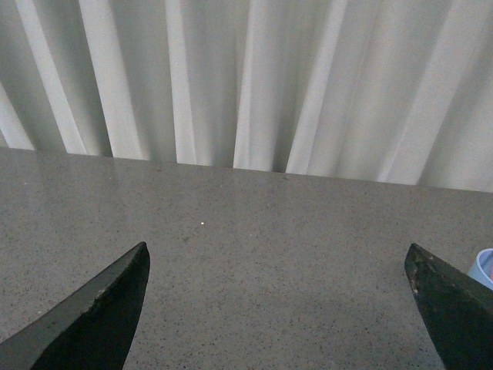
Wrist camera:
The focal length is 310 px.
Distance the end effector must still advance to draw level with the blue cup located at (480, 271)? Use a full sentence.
Counting only the direction the gripper points, the blue cup located at (480, 271) is ahead of the jaw tips by 159 millimeters.

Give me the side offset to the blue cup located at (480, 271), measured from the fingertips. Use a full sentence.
The horizontal offset in the image from the tool tip to the blue cup located at (480, 271) is 241 millimeters right.

